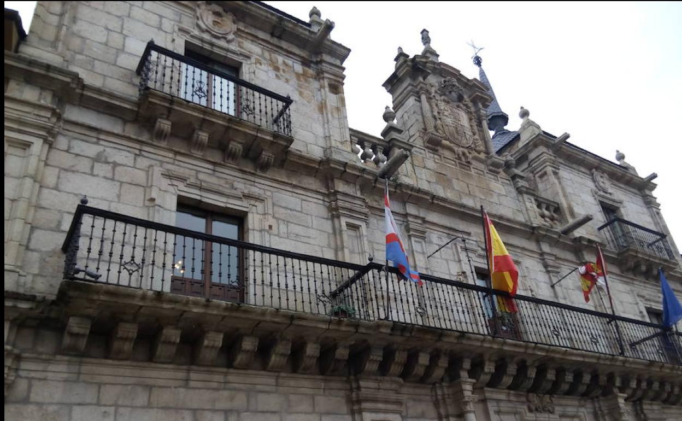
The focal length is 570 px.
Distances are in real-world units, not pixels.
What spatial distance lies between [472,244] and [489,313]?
151 cm

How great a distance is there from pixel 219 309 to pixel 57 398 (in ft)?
6.29

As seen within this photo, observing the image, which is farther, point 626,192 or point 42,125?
point 626,192

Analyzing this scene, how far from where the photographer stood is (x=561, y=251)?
536 inches

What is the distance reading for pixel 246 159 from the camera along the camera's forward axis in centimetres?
948

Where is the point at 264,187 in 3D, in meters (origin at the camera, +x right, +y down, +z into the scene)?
(-1.27, -0.38, 9.41)

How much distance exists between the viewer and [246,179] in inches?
366

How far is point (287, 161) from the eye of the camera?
9844mm

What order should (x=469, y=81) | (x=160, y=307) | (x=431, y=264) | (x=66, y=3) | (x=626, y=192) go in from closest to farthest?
(x=160, y=307)
(x=66, y=3)
(x=431, y=264)
(x=469, y=81)
(x=626, y=192)

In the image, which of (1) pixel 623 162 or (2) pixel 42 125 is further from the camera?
(1) pixel 623 162

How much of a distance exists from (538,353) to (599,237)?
6.73 metres

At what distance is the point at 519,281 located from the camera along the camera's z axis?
12008 millimetres

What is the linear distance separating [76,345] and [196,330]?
1322 mm

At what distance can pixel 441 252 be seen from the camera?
1113cm

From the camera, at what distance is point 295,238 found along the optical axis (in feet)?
30.1

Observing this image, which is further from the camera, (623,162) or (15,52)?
(623,162)

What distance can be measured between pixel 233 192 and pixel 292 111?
102 inches

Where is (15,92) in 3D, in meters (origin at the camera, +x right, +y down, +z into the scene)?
(-4.35, -1.58, 7.59)

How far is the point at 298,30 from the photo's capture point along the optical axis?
11.9 meters

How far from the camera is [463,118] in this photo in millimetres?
14328

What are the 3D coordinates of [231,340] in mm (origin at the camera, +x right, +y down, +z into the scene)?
(-1397, 1655, 7238)

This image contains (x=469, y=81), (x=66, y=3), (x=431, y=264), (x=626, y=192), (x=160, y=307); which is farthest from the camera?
(x=626, y=192)

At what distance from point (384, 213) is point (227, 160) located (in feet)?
9.84
